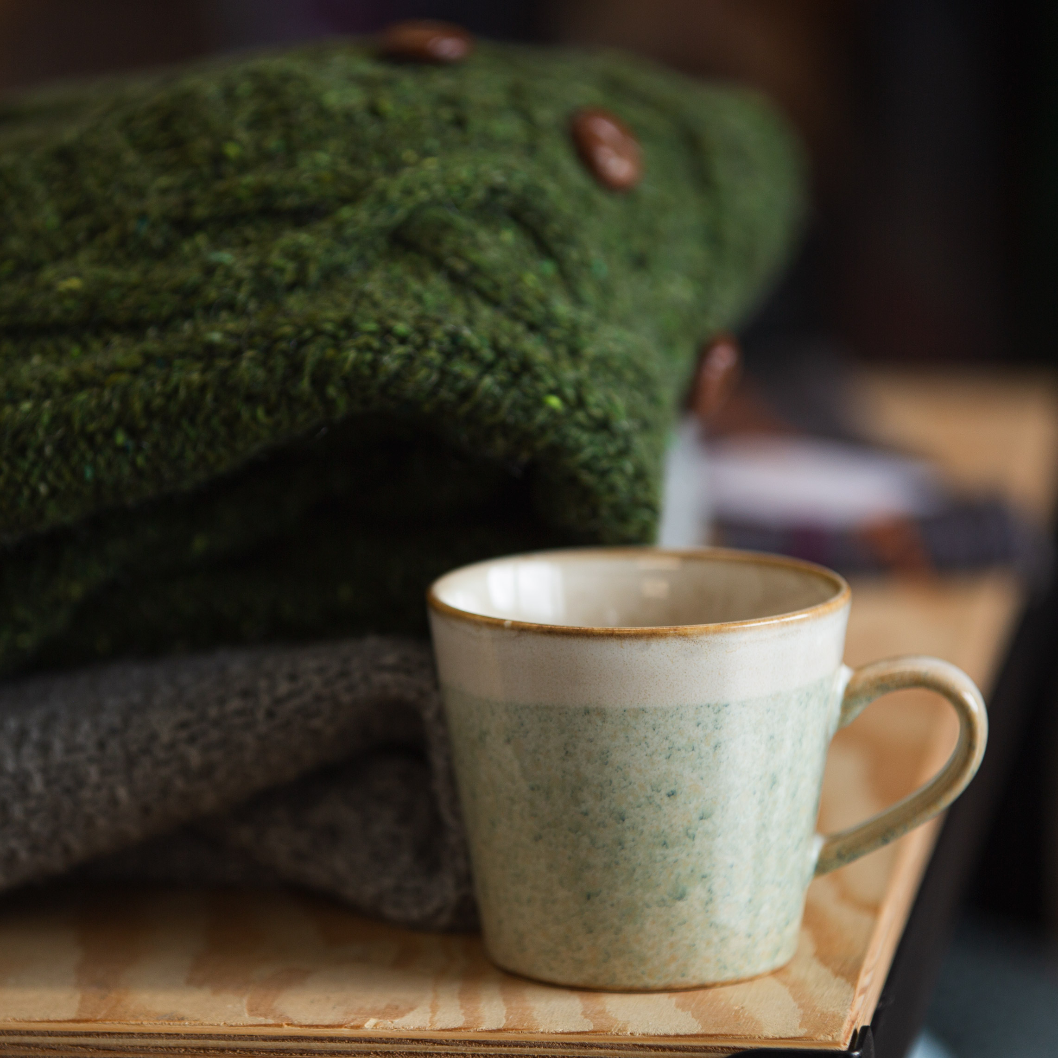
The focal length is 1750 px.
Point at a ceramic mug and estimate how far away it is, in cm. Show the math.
Location: (662, 756)
Endpoints: (458, 776), (983, 726)
Span in pixels = √((983 - 458)² + (776 - 726)²) = 527 px
Actual span ≈ 11.2 cm
Depth = focal length · actual span / span in pixels = 1750 · 11.2 / 527 = 37.2 cm
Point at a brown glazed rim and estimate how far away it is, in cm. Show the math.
Location: (655, 629)
Endpoints: (427, 603), (849, 587)
Span in pixels = √((849 - 427)² + (603 - 587)²) = 422 px
Actual span ≈ 9.1 cm
Depth = focal length · actual span / span in pixels = 1750 · 9.1 / 422 = 37.7 cm
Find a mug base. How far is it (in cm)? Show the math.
Location: (638, 987)
Endpoints: (498, 968), (788, 962)
Span in pixels = √((788 - 498)² + (968 - 962)²) = 290 px
Actual span ≈ 6.2 cm
Depth = focal length · actual span / span in pixels = 1750 · 6.2 / 290 = 37.4 cm
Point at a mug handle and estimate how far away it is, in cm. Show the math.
Location: (939, 783)
Endpoints: (843, 865), (947, 662)
Span in pixels = √((947 - 843)² + (865 - 662)²) = 228 px
Actual span ≈ 5.1 cm
Depth = focal length · actual span / span in pixels = 1750 · 5.1 / 228 = 39.1 cm
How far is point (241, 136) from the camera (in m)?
0.417
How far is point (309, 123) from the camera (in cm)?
42.0
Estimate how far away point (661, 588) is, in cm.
41.7
